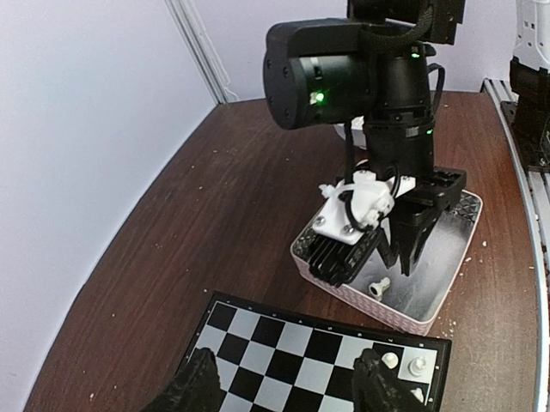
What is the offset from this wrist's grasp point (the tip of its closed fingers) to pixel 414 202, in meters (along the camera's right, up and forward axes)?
(0.099, 0.062, 0.111)

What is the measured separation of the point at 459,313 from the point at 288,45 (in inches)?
11.57

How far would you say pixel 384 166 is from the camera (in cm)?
21.1

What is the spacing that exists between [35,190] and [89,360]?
0.311 m

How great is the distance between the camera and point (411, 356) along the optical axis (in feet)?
0.766

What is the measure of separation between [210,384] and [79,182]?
552mm

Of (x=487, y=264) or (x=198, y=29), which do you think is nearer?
(x=487, y=264)

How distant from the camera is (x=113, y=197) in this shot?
1.809ft

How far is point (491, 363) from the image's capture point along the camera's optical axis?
209mm

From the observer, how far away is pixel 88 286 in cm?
46.0

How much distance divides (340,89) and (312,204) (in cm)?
26.7

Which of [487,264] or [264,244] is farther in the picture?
[264,244]

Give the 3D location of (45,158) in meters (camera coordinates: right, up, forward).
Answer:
(-0.435, 0.104, 0.402)

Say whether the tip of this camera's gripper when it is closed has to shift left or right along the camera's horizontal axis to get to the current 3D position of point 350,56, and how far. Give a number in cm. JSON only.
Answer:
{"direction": "right", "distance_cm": 4.1}

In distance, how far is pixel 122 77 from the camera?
1.733 ft

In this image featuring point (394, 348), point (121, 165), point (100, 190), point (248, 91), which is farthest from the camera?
point (248, 91)

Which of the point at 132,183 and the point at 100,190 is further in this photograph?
the point at 132,183

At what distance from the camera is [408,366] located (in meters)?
0.228

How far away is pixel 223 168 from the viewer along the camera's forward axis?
552 mm

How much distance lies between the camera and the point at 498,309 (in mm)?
240

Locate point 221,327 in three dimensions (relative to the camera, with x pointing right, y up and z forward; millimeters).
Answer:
(-71, -131, 315)

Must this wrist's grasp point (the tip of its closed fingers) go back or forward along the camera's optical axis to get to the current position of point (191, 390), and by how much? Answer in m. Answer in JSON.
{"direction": "back", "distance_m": 0.026}

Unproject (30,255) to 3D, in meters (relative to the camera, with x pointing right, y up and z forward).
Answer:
(-0.457, -0.074, 0.384)

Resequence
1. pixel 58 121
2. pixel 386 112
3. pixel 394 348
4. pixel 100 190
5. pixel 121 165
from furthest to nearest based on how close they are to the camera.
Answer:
pixel 121 165
pixel 100 190
pixel 58 121
pixel 394 348
pixel 386 112

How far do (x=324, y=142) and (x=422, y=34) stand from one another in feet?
1.201

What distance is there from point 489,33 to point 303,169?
517mm

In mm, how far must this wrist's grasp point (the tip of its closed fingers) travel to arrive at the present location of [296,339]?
204
